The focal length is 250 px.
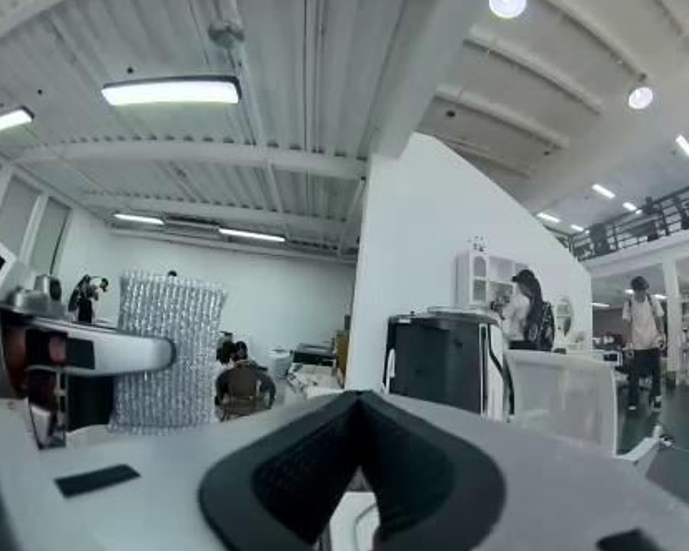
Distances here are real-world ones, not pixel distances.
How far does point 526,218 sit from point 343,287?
3.640 m

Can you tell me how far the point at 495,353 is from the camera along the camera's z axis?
1.448 metres

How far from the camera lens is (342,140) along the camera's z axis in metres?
2.297

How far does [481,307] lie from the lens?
2707 millimetres

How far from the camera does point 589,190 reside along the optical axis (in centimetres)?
411.0

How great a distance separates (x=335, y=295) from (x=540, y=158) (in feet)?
22.126

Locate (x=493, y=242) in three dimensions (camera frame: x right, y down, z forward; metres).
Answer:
(2.032, -0.446, 3.063)

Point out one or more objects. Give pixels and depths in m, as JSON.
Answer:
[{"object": "scrubber", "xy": [193, 320], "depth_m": 0.191}]

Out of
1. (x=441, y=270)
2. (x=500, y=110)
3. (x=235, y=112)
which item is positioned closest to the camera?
(x=235, y=112)

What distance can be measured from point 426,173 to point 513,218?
5.109ft

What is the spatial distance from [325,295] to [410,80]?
4.242 metres

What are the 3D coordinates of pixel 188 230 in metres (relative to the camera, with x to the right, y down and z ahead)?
(-3.212, -0.895, 4.700)

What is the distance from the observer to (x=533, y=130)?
14.898 feet

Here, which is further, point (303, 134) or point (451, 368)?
point (303, 134)

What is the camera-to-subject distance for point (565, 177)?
4659mm

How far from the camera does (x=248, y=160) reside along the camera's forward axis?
7.813 feet

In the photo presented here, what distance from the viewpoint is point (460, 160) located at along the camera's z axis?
3346mm

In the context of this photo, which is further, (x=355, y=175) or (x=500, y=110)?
(x=500, y=110)
